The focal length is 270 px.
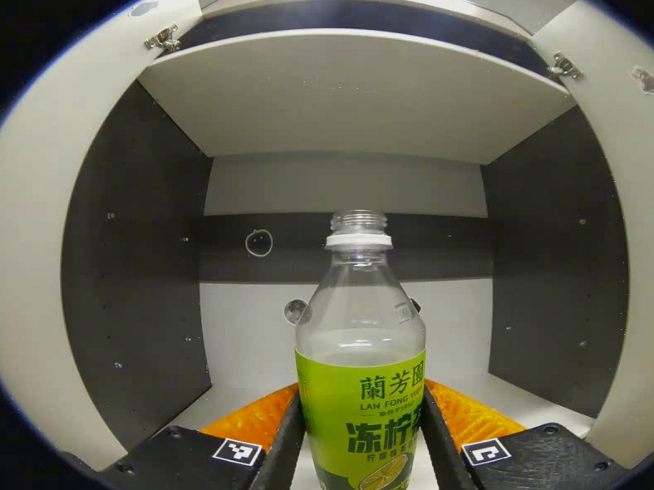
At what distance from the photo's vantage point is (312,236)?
38.9 cm

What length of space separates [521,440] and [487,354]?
418 millimetres

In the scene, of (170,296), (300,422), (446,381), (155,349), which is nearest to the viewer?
(300,422)

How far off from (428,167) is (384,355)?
1.311ft

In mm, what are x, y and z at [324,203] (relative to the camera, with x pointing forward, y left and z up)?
(397, 5, 71)

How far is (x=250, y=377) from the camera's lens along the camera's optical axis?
1.194 ft

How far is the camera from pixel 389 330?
0.094 metres

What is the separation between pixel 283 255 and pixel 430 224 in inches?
8.91

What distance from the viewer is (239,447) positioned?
62 mm

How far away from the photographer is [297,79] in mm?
231

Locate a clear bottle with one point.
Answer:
(362, 378)

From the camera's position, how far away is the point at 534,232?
0.922 ft

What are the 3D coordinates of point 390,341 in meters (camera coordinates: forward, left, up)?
(0.090, -0.022, -0.040)

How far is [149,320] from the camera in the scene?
238 millimetres

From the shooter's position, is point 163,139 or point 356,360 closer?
point 356,360

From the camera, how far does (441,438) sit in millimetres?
66

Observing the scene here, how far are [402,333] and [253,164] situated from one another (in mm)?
390

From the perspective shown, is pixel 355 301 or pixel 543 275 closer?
pixel 355 301
